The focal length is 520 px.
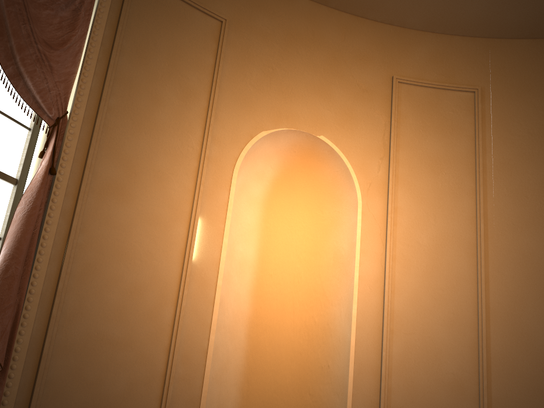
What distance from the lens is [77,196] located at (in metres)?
2.79

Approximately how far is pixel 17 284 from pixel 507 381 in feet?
9.70

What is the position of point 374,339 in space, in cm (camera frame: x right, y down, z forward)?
(67, 90, 336)

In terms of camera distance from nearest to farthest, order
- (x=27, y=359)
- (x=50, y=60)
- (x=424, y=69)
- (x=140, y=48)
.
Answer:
1. (x=27, y=359)
2. (x=50, y=60)
3. (x=140, y=48)
4. (x=424, y=69)

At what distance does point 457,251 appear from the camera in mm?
3613

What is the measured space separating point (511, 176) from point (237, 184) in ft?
6.66

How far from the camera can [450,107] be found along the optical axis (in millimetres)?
4008

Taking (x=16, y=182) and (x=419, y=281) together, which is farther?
(x=419, y=281)

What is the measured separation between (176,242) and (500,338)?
2.23m

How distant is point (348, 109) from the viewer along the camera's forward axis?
3883 millimetres

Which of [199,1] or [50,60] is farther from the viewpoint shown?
[199,1]

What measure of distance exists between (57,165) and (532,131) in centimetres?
331

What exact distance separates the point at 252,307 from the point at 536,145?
8.01 ft

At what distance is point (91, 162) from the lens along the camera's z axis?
9.38 ft

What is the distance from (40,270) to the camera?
8.47 ft

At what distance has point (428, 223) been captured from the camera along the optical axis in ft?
12.1

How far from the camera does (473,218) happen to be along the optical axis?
3.69 m

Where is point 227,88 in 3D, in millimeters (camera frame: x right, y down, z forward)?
(-293, -772, 3540)

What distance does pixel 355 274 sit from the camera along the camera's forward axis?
11.4ft

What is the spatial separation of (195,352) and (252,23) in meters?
2.31

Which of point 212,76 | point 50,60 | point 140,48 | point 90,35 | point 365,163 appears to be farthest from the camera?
point 365,163

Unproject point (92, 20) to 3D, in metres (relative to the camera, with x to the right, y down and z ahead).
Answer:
(-1.04, -1.06, 3.13)

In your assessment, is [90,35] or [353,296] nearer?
[90,35]
